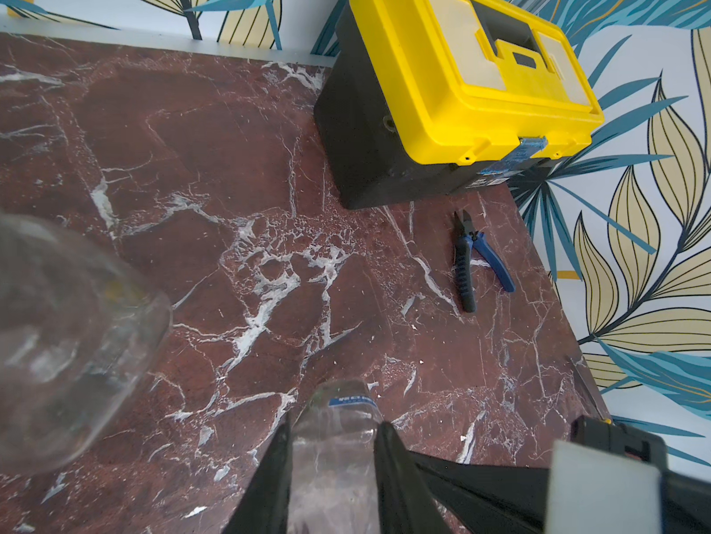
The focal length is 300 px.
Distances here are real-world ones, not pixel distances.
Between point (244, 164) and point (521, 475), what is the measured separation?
33.4 centimetres

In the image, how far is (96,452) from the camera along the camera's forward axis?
201mm

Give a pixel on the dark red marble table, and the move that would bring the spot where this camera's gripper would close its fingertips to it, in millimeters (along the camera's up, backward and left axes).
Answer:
(209,185), offset (128, -202, 144)

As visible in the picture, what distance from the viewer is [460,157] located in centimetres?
29.5

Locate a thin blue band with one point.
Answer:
[351,401]

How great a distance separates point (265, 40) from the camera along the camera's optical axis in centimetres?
40.2

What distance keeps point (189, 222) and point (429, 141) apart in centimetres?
22.9

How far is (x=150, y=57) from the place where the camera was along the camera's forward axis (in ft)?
0.986

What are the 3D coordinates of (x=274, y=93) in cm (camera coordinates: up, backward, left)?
(20.8, -37.4, 10.4)

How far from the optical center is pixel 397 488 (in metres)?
0.072

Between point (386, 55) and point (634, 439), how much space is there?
28.5 cm

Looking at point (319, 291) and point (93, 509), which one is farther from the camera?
point (319, 291)

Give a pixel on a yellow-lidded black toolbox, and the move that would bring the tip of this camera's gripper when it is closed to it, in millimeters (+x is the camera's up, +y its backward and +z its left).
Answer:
[462,92], offset (181, -150, -92)

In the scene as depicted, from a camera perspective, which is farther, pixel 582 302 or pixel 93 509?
pixel 582 302

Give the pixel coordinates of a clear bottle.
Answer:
(338,466)

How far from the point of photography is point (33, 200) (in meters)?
0.218

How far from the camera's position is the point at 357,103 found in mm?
308

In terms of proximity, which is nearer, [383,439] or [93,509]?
[383,439]

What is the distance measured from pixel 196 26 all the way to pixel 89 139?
194 mm

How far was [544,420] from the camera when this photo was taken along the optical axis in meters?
0.476

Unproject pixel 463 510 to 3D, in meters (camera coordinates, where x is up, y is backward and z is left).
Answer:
(-0.108, -0.146, -0.051)
